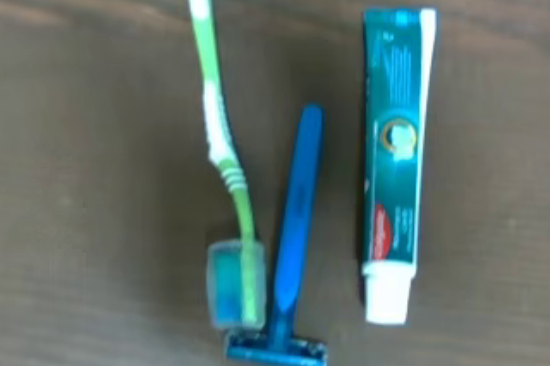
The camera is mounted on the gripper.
In the camera view, does sliding the blue razor seen at (x=270, y=347) away from the toothpaste seen at (x=401, y=30) mean moving it right or left? Left
If I put my fingers on the right side of the toothpaste seen at (x=401, y=30), from the camera's view, are they between the toothpaste seen at (x=401, y=30) and the blue razor seen at (x=270, y=347)? No
